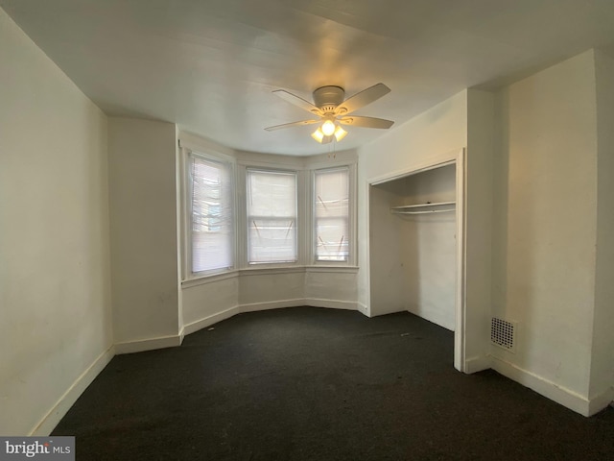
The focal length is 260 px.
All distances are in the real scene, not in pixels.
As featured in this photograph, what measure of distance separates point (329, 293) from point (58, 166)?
3.59 metres

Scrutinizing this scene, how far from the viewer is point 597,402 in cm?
187

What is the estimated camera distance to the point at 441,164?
2.55 m

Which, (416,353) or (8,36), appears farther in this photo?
(416,353)

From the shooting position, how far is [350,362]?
262 cm

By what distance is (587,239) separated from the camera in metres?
1.83

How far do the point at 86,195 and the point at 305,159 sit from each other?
2.95 metres

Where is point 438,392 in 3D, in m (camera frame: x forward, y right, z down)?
(2.13, 1.07, 1.31)

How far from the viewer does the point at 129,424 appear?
1.82 meters

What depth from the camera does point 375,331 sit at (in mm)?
3350

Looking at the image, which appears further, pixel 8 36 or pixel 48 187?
pixel 48 187

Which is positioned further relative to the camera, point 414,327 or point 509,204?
point 414,327

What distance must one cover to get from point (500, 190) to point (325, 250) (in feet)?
8.36

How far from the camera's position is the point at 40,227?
5.70 feet

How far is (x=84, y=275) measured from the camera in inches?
90.5

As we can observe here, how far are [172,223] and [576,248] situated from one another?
3.62 metres

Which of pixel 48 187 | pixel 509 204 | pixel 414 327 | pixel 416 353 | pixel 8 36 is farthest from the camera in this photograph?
pixel 414 327

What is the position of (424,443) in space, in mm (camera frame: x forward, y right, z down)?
(1636, 733, 1325)

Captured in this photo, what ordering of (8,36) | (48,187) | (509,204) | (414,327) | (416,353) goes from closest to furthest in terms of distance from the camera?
(8,36)
(48,187)
(509,204)
(416,353)
(414,327)

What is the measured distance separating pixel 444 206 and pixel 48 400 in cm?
411

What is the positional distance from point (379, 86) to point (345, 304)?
3293mm

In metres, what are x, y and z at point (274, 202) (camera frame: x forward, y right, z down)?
(4.32, -0.53, -0.47)

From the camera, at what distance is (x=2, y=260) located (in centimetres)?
141
